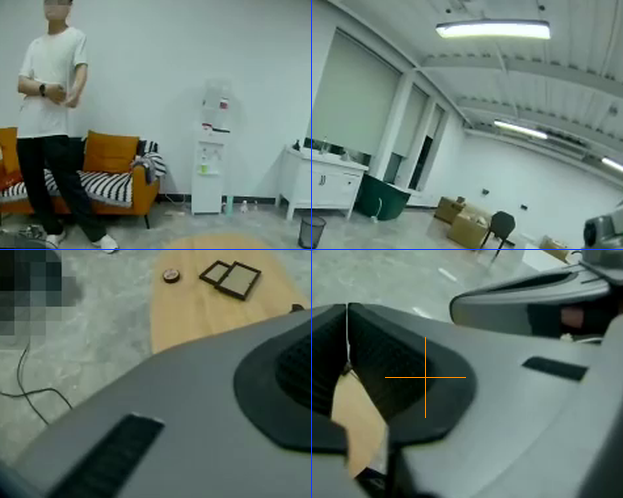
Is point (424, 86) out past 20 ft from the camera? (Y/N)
N

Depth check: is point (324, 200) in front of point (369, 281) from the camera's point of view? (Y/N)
N

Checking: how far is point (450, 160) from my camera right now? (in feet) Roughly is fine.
roughly 13 ft

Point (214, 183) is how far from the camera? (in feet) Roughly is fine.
roughly 6 ft

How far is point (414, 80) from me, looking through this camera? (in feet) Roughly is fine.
roughly 8 ft

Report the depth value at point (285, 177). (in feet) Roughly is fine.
roughly 7 ft

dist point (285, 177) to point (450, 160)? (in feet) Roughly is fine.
roughly 15 ft

